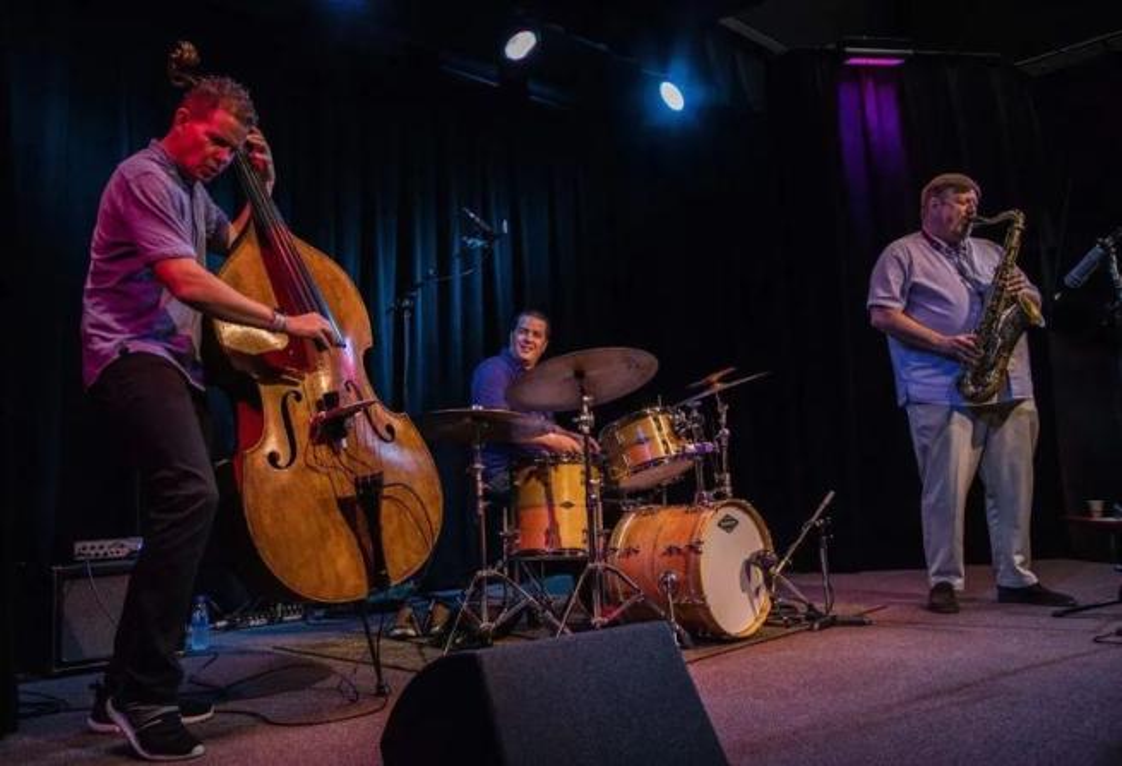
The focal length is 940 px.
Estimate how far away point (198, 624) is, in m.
4.52
